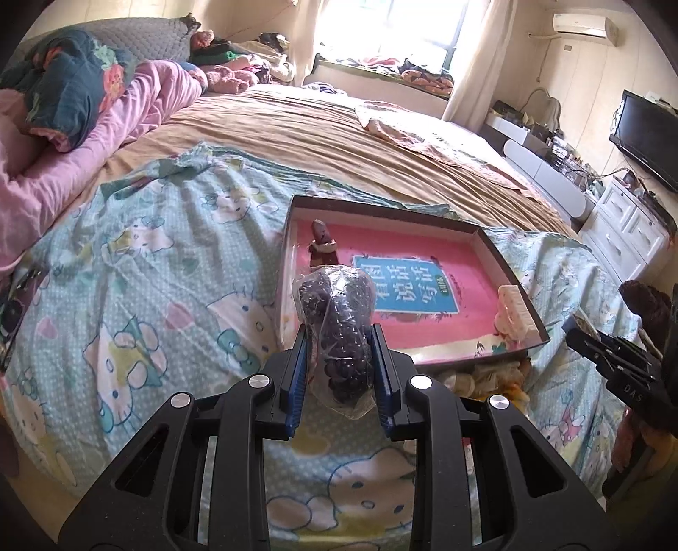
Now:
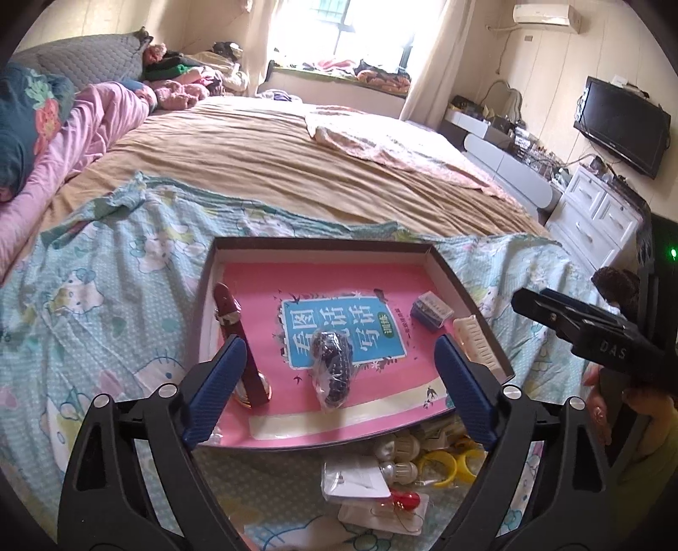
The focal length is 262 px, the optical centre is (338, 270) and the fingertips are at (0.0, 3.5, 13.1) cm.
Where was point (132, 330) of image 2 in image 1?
[207, 269]
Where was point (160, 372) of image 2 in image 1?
[237, 304]
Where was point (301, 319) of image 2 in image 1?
[370, 272]
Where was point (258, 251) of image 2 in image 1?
[332, 213]
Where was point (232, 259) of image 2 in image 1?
[306, 217]
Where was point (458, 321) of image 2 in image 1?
[504, 287]
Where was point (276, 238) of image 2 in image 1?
[349, 203]
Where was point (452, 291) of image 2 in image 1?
[497, 267]
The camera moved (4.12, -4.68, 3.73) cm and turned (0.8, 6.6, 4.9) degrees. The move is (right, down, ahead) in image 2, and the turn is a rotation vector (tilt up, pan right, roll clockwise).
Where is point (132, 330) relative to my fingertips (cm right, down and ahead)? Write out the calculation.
Match in image 1: (207, 269)
Lens distortion: too large to triangulate
Depth by eye ≈ 20.1 cm
Right of the camera ≈ -21.1 cm
Down from the camera ≈ 6.2 cm
Offset = (right, down, depth) − fingertips = (-21.1, 6.2, 20.1) − (0.0, 3.5, 13.1) = (-21.1, 2.7, 7.0) cm
Between the fingers? no
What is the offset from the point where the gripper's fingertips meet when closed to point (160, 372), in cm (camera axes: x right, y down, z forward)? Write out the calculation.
Match in image 1: (237, 304)
Lens distortion: too large to triangulate
Depth by eye ≈ 18.0 cm
Right of the camera ≈ -15.9 cm
Down from the camera ≈ 9.1 cm
Offset = (right, down, depth) − fingertips = (-15.9, 9.1, 18.0) − (0.0, 3.5, 13.1) = (-15.9, 5.6, 4.9) cm
Between the fingers? no
